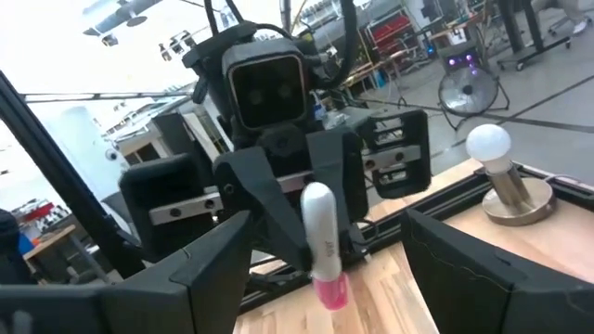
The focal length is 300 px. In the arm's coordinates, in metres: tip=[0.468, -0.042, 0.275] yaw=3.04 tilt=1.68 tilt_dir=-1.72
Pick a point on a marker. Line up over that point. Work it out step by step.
Marker: pixel (318, 200)
Where the gripper would land: (337, 242)
Error right in the image ≈ 0.000 m
Error up in the image ≈ -0.013 m (measured in the arm's xy plane; from this camera angle, the point appears above the landing spot)
Image right, in the arm's axes = (cos(yaw), sin(yaw)) = (cos(3.04), sin(3.04)) = (-0.995, 0.101)
Image up, in the arm's axes = (-sin(yaw), cos(yaw)) = (-0.101, -0.995)
Move = error right × image right + error up × image up = 0.000 × (-0.995, 0.101) + (-0.013) × (-0.101, -0.995) = (0.001, 0.013) m
Goal = tip + move = (0.468, -0.042) + (0.001, 0.013) = (0.469, -0.029) m
Distance to move = √(0.001² + 0.013²) = 0.013 m
Lined up already (within 0.02 m)? 0.013 < 0.02, so yes
